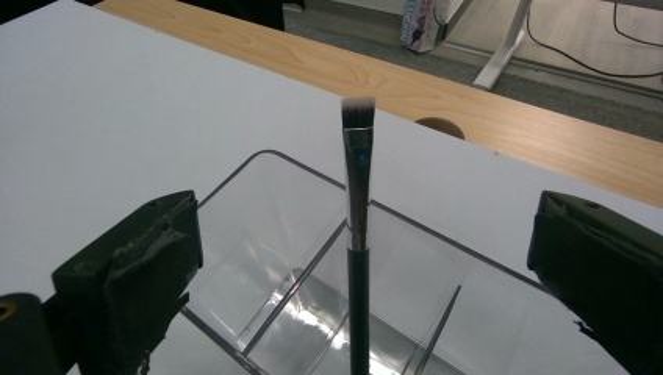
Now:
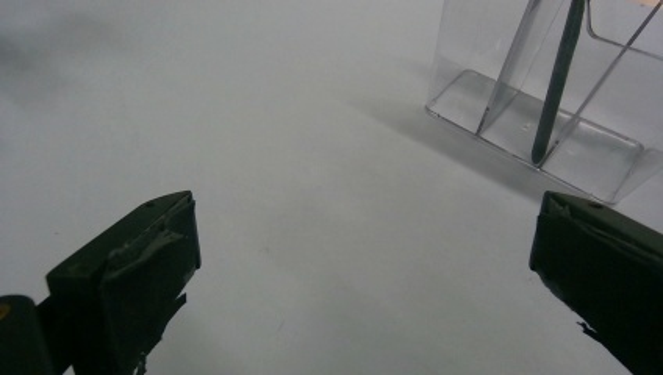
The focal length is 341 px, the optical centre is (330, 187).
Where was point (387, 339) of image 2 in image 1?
out of view
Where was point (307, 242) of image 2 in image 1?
out of view
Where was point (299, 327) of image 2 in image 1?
out of view
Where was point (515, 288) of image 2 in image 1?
out of view
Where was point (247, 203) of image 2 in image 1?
out of view
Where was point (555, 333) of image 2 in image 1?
out of view
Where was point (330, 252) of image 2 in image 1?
out of view
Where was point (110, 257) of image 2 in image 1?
on the gripper
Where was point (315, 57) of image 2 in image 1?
hidden
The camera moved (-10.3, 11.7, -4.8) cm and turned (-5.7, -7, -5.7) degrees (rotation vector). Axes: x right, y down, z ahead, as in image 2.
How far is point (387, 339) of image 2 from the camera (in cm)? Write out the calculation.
Same point in image 1: out of view, so can't triangulate
Depth ≈ 16.5 cm
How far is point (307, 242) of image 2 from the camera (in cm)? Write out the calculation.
Same point in image 1: out of view, so can't triangulate
Depth ≈ 19.6 cm
